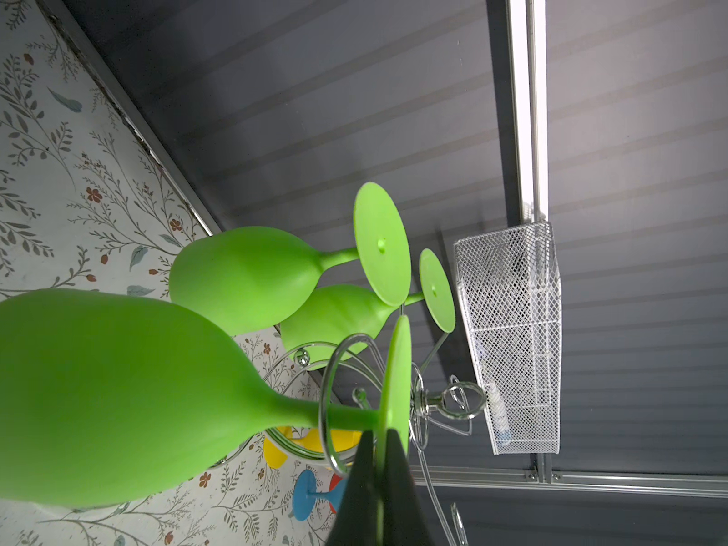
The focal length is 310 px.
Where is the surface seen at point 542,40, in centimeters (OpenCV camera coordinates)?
(16.9, -20.5, 28.1)

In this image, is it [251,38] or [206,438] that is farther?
[251,38]

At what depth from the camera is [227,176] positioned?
46.8 centimetres

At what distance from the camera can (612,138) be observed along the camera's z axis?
0.34 m

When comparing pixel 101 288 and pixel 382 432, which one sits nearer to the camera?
pixel 382 432

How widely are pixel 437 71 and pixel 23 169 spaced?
41.4cm

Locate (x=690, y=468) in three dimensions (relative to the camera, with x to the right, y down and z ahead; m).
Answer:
(0.763, 0.428, 0.676)

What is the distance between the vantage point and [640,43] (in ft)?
0.94

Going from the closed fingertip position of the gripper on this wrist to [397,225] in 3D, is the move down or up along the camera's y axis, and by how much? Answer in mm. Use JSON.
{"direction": "up", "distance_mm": 84}

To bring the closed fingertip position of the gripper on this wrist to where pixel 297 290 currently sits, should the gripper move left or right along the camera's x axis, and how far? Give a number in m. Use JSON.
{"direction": "left", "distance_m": 0.054}

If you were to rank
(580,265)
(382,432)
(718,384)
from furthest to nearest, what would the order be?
(718,384), (580,265), (382,432)

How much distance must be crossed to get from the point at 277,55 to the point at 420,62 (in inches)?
6.47

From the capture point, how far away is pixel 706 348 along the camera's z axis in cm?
46.7

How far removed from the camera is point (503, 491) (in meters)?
0.84

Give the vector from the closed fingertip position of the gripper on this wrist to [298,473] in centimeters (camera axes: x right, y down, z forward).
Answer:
(-12.4, 30.0, 48.4)

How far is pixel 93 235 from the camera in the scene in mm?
342

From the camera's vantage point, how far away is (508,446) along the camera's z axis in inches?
21.41

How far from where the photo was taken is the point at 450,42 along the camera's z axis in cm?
31.8

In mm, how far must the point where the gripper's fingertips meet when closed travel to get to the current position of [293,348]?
233

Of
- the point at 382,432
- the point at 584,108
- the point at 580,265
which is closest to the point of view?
the point at 382,432

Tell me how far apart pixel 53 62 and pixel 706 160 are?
714 millimetres

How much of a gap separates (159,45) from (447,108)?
0.35 metres

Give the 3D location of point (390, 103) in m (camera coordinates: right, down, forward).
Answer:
(0.033, -0.189, 0.363)

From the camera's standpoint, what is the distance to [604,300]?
0.46 meters

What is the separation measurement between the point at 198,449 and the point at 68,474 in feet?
0.13

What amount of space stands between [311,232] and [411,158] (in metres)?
0.19

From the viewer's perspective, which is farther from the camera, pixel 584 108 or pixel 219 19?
pixel 219 19
